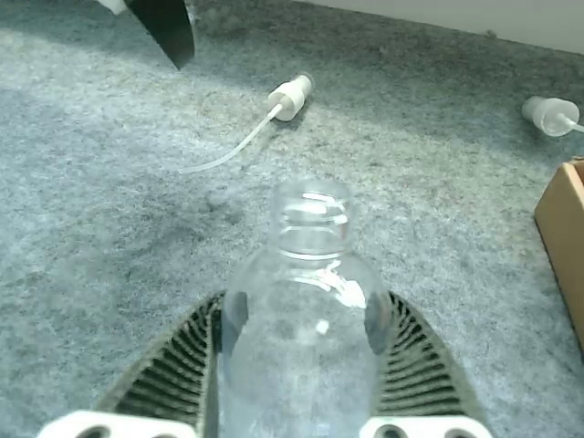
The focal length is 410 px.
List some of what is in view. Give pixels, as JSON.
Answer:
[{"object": "clear bottle", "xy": [310, 229]}]

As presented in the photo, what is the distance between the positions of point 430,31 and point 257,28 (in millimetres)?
163

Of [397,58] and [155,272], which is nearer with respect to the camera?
[155,272]

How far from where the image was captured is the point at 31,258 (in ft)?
0.737

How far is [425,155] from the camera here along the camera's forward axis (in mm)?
283

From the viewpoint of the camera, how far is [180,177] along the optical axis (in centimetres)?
26.6

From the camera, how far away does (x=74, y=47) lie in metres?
0.365

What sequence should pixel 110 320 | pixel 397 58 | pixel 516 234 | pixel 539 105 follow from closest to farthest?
pixel 110 320 → pixel 516 234 → pixel 539 105 → pixel 397 58

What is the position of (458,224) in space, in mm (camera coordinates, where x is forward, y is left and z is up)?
(245, -93, -3)

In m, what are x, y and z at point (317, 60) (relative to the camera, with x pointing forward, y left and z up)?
(0.357, -0.013, 0.138)

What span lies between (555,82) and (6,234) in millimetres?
409

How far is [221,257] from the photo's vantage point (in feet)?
0.745

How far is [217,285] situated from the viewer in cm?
21.6

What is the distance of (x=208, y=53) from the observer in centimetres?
36.3

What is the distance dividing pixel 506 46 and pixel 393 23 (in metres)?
0.105

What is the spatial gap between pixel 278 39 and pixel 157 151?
172mm

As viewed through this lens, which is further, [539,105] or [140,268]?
[539,105]

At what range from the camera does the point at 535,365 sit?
0.192m
